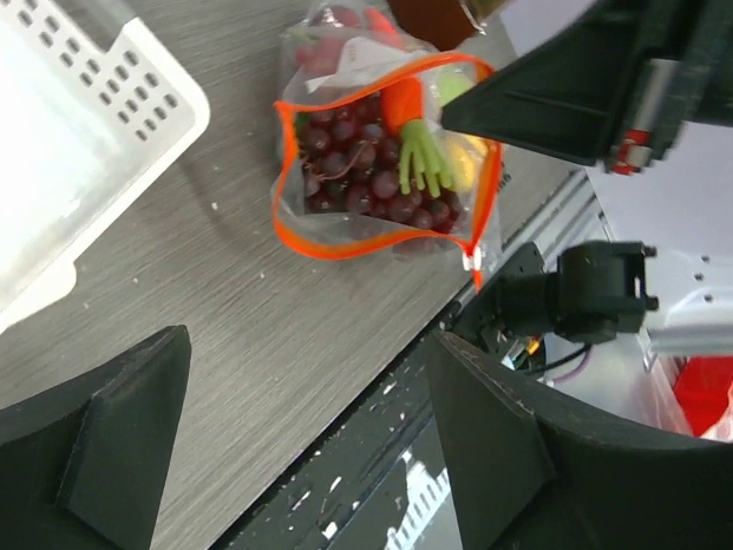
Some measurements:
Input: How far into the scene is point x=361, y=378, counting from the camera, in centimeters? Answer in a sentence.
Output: Point x=361, y=378 has a depth from the camera of 43.3 cm.
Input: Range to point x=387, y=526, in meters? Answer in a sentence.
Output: From the lens, point x=387, y=526 is about 0.422 m away.
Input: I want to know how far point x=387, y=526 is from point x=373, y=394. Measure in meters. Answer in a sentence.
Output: distance from point x=387, y=526 to point x=373, y=394 is roughly 0.107 m
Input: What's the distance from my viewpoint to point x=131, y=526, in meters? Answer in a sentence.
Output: Looking through the camera, point x=131, y=526 is about 0.100 m away.
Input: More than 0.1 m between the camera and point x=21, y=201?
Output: yes
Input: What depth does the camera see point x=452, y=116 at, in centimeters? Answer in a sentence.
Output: Point x=452, y=116 appears at a camera distance of 27.4 cm.
